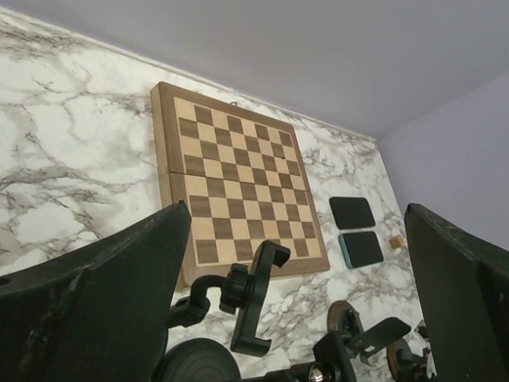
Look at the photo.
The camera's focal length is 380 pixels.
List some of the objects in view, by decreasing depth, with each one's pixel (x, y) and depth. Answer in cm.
small wooden block: [398, 241], 91.5 cm
wooden chessboard: [239, 173], 58.3 cm

